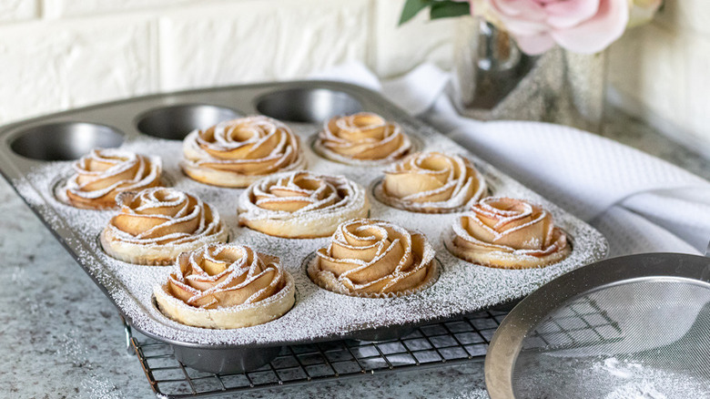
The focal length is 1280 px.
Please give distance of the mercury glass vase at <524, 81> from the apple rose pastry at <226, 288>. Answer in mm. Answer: 383 millimeters.
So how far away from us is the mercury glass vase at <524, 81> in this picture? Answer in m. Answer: 0.960 meters.
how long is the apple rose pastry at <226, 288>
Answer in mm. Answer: 72 millimeters.
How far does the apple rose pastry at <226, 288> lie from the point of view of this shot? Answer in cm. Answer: 65.7 centimeters.
